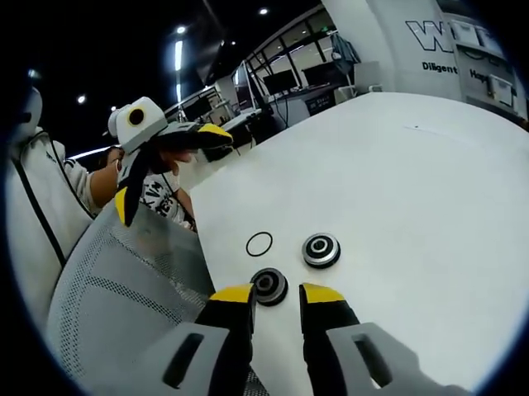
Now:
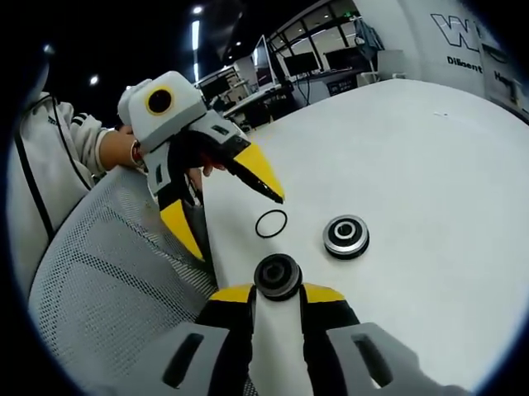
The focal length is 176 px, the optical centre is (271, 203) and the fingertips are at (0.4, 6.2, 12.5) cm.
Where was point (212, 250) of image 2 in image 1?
[209, 269]
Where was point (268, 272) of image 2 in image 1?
[260, 283]
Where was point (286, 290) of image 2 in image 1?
[275, 297]
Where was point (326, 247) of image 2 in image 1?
[305, 260]
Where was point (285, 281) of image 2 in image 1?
[274, 290]
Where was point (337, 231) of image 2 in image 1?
[313, 246]
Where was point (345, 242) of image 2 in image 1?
[320, 254]
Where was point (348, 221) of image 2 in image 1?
[321, 238]
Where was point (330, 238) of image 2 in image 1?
[307, 253]
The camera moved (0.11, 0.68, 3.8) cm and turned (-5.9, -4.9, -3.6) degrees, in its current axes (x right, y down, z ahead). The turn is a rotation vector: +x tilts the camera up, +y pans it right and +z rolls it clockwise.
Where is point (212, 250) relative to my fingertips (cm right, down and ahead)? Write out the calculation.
Same point in image 1: (209, 269)
Lens distortion: too large to triangulate
Estimated depth: about 22.4 cm
Right of the camera: about -8.0 cm
Down from the camera: about 6.4 cm
Offset = (right, down, depth) - fingertips = (-8.0, 6.4, 22.4) - (0.4, 6.2, 12.5) = (-8.4, 0.2, 9.9) cm
Between the fingers? no
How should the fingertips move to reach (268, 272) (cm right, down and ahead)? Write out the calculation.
Same point in image 1: (260, 283)
Lens distortion: too large to triangulate
Estimated depth: about 14.5 cm
Right of the camera: about -0.3 cm
Down from the camera: about 6.0 cm
Offset = (right, down, depth) - fingertips = (-0.3, 6.0, 14.5) - (0.4, 6.2, 12.5) = (-0.7, -0.2, 2.0) cm
Between the fingers? no
